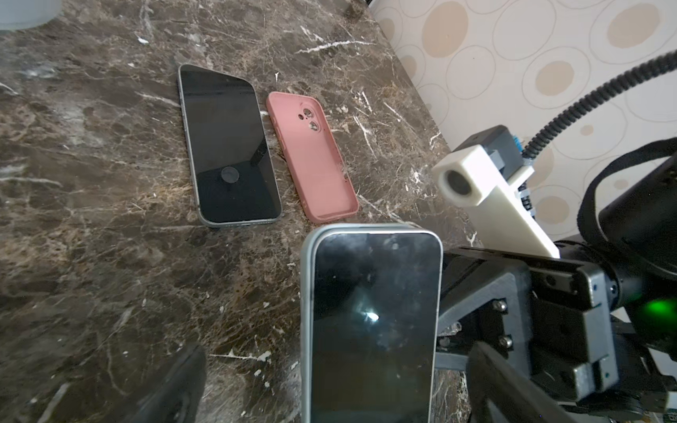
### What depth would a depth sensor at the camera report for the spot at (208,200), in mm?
206 mm

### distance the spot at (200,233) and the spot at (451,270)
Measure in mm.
187 mm

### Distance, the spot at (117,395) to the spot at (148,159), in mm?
142 mm

